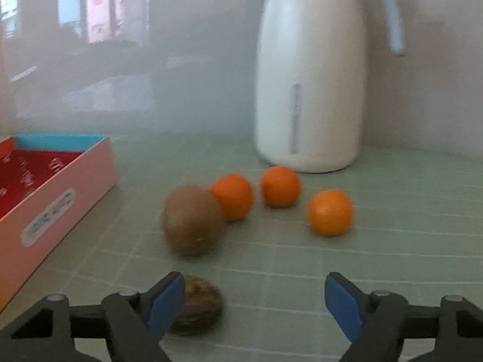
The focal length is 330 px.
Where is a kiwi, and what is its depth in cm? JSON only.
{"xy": [193, 220], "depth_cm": 23.5}
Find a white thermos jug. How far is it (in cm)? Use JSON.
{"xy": [312, 56], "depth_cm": 31.7}
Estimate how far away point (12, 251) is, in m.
0.20
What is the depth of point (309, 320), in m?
0.20
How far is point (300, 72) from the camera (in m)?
0.33
